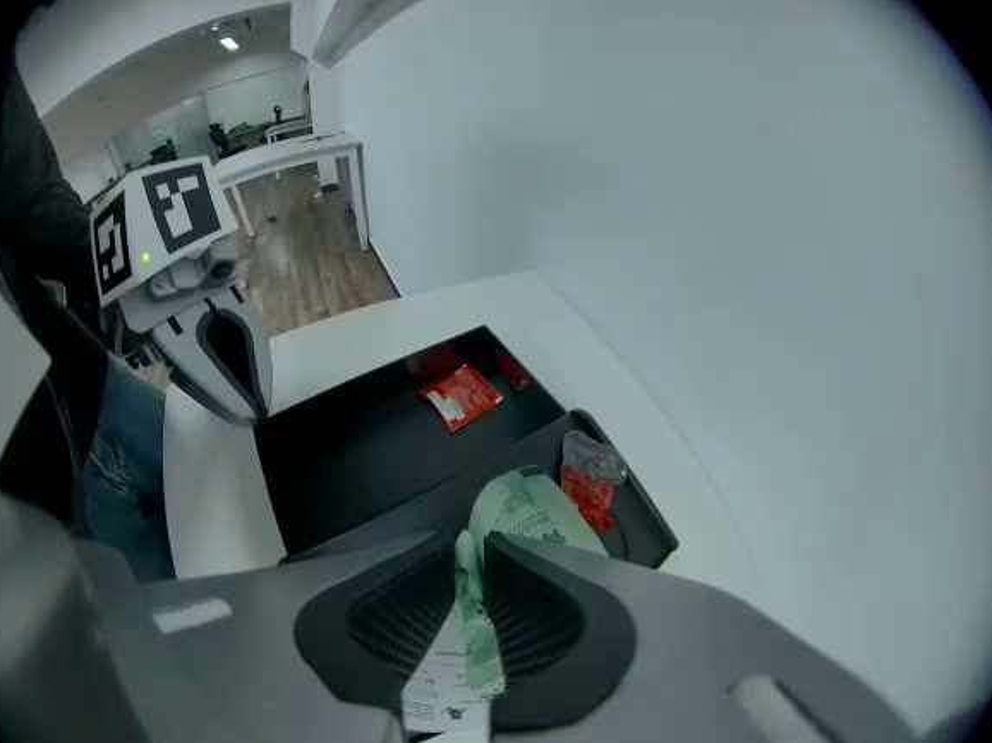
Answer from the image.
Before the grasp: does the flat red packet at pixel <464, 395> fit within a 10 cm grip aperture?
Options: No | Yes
Yes
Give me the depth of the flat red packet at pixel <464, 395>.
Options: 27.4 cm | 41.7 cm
27.4 cm
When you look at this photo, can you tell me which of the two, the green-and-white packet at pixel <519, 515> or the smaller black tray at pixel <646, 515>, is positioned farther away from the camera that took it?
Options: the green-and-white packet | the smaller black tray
the smaller black tray
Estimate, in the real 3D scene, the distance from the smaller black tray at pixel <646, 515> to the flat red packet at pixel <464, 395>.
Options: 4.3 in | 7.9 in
7.9 in
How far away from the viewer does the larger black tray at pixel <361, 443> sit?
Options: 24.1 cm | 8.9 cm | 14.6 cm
24.1 cm
